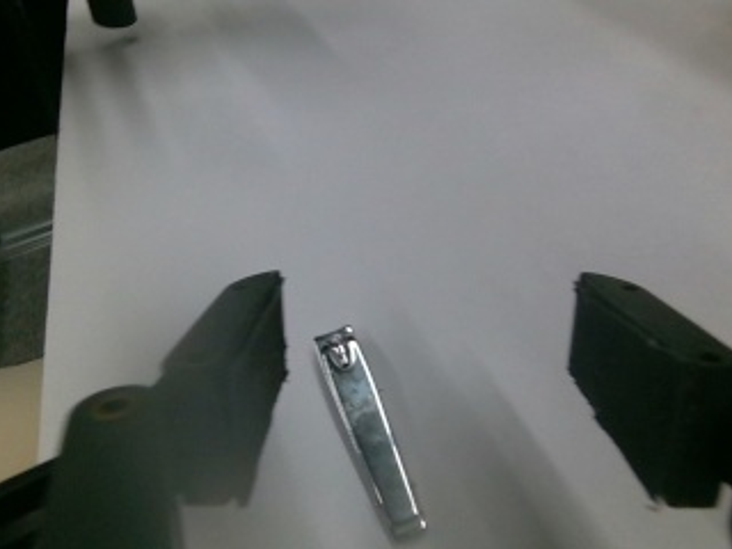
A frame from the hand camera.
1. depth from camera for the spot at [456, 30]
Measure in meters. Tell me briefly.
0.27 m, roughly.
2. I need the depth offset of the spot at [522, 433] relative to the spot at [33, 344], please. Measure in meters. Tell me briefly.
Just about -0.83 m.
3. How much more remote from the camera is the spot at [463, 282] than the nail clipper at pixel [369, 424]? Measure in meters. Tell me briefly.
0.03 m behind.
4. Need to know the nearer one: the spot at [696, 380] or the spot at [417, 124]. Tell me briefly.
The spot at [696, 380] is closest.
